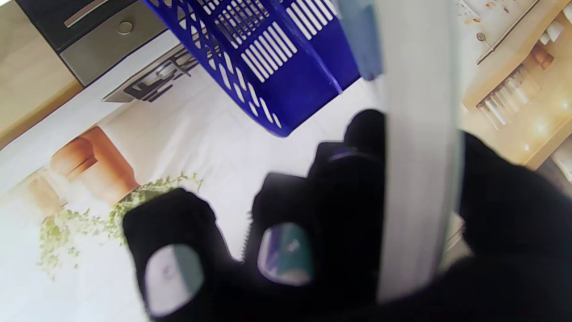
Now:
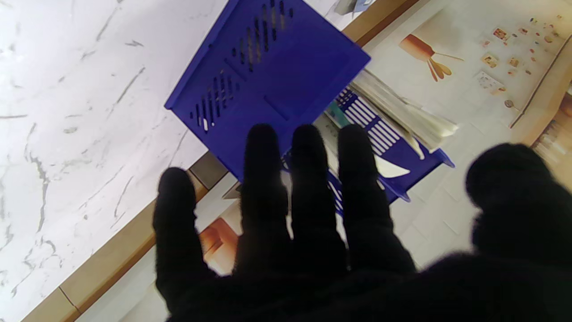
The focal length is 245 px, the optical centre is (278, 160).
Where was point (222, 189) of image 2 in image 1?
[104, 87]
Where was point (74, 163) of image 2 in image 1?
out of view
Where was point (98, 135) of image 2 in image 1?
out of view
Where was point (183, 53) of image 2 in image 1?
out of view
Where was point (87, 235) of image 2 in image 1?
out of view
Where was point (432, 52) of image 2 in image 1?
out of view
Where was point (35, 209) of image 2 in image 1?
out of view
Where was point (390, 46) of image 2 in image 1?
out of view
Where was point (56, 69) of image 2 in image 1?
out of view
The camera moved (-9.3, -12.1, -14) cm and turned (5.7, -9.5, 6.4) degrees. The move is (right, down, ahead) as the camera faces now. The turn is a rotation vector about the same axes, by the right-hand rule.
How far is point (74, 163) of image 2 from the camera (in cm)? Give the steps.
In image 1: out of view, so can't triangulate
Depth ≈ 23.3 cm
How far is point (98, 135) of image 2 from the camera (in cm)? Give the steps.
In image 1: out of view, so can't triangulate
Depth ≈ 23.0 cm
